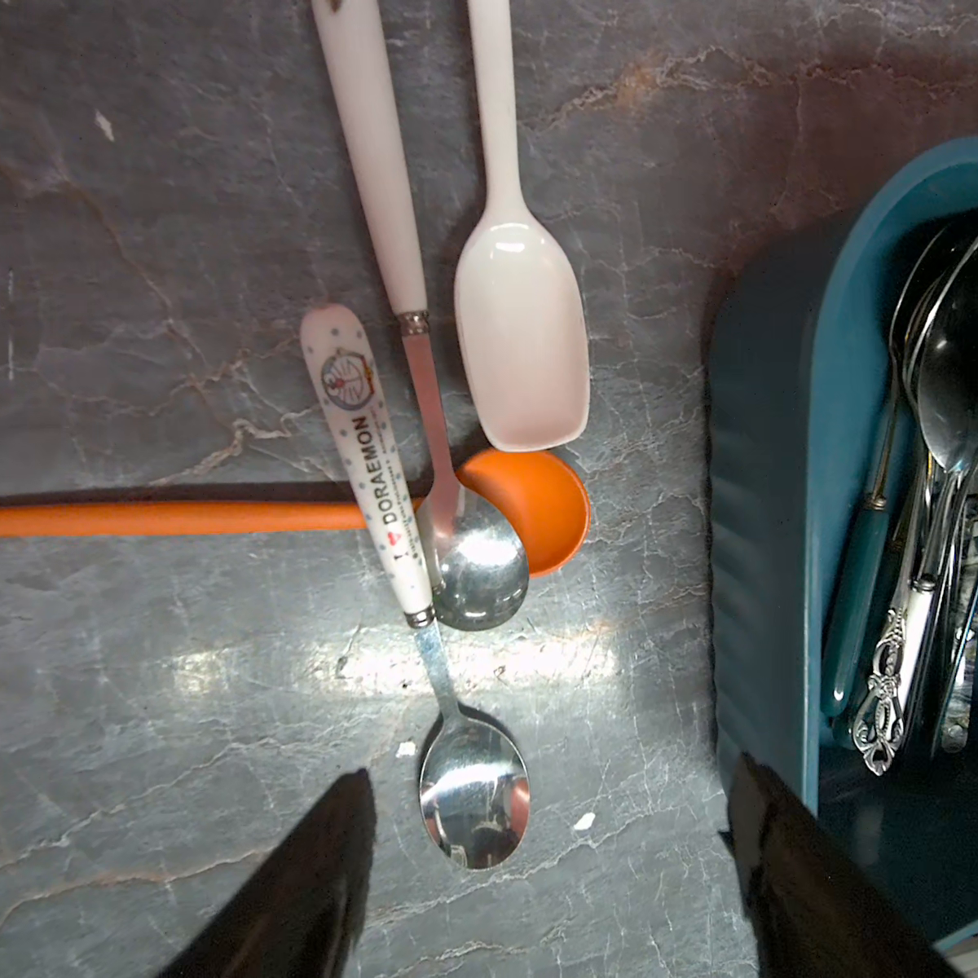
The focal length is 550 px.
The photo shows the white-handled metal spoon near x=482, y=567, relative to the orange spoon near x=118, y=514, on the right.
The correct sideways move for the gripper to line up with the Doraemon-handled metal spoon near x=473, y=805 is to the left.
The vertical direction in the picture that takes the white-handled metal spoon near x=482, y=567 to the Doraemon-handled metal spoon near x=473, y=805 is down.
From the camera's view, the hand is located, with respect to the white plastic spoon near x=519, y=355, on the right.
Vertical direction of the white plastic spoon near x=519, y=355 from the white-handled metal spoon near x=482, y=567 in the frame: up
